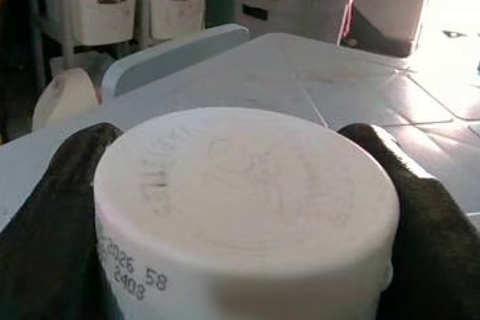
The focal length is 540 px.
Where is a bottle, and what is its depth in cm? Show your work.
Pixel: (247, 221)
Opposite edges: (105, 277), (389, 277)
Apparent span = 389 − 105 = 284 px
Real span ≈ 3.3 cm
Depth = focal length × real span ÷ apparent span = 540 × 3.3 ÷ 284 = 6.3 cm
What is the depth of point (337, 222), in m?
0.060
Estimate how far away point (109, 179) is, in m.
0.066
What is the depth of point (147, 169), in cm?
6.7
